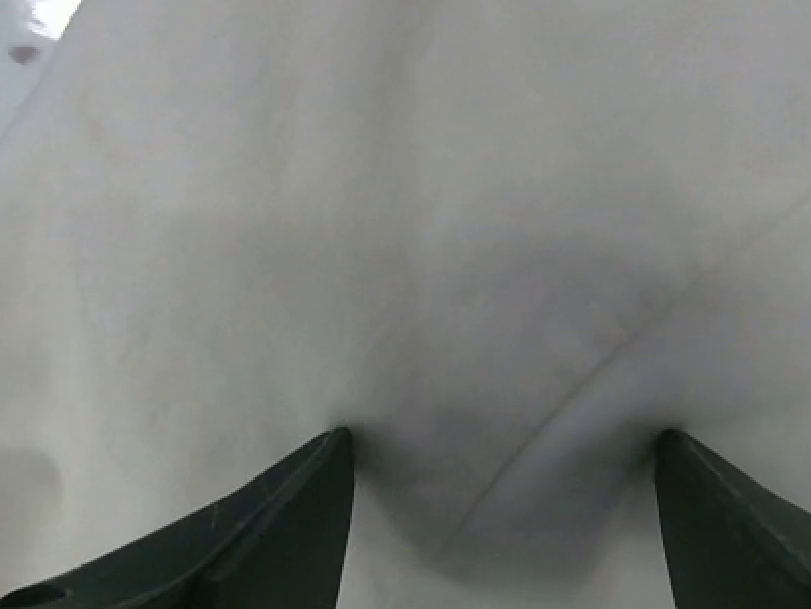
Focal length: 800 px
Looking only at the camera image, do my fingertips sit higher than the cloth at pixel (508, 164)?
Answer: no
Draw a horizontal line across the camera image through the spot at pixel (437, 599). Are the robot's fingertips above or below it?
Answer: above
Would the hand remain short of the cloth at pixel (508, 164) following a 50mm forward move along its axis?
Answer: no
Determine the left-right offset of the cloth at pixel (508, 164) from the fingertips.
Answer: 1mm to the right
